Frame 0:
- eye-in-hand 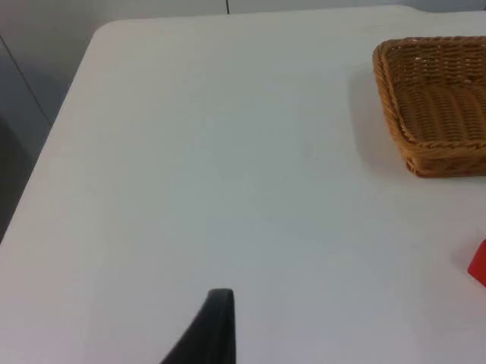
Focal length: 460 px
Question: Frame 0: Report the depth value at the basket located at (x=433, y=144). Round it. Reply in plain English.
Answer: Close to 47 cm.

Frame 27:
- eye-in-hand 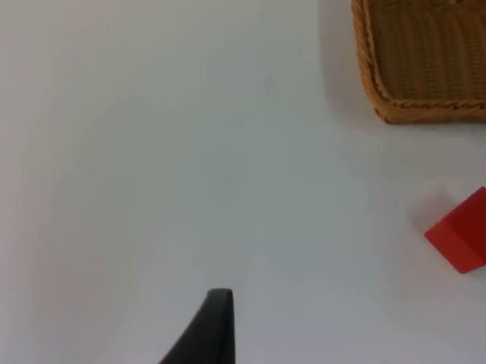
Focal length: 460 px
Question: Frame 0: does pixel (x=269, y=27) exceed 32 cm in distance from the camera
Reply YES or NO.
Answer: YES

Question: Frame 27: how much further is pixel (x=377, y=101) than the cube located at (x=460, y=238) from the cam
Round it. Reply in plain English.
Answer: Pixel (x=377, y=101) sits 7 cm further back.

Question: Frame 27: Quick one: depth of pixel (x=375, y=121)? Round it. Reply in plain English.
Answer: About 46 cm from the camera.

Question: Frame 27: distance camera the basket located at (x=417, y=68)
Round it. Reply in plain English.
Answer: That's 48 cm.

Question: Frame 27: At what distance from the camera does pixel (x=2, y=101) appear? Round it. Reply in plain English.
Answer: 47 cm from the camera.

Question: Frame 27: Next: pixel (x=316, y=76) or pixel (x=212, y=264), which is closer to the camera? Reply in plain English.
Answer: The closer one is pixel (x=212, y=264).

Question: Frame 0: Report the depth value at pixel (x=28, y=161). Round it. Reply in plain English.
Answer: It's 106 cm away.

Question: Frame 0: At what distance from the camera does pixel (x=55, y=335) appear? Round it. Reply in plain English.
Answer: Roughly 42 cm from the viewpoint.

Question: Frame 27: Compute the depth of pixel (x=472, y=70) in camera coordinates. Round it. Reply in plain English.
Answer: 48 cm, roughly.

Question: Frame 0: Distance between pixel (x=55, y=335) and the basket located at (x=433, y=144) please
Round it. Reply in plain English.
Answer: Around 40 cm, point to point.

